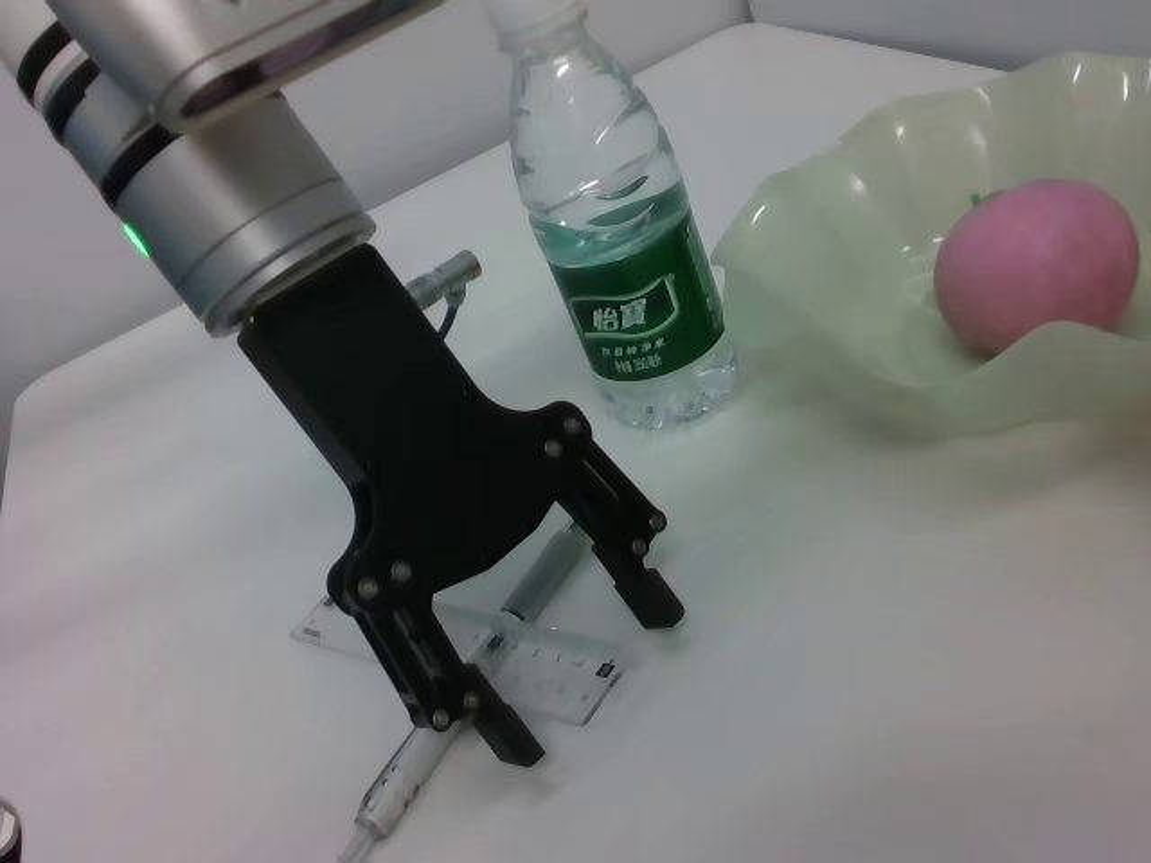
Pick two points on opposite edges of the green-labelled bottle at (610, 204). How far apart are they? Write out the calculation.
Real size ~ 5.7 cm
Edges: (533, 230), (682, 180)
Apparent size = sqrt((682 - 533)**2 + (230 - 180)**2) = 157 px
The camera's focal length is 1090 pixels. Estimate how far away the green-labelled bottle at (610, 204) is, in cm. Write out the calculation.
Depth = focal length * real size / apparent size = 1090 * 5.7 / 157 = 39.6 cm
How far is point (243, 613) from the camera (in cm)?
44.5
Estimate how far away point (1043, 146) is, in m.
0.455
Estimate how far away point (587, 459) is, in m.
0.316
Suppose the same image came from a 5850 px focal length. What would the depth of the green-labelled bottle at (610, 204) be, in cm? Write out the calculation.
Depth = focal length * real size / apparent size = 5850 * 5.7 / 157 = 212.4 cm
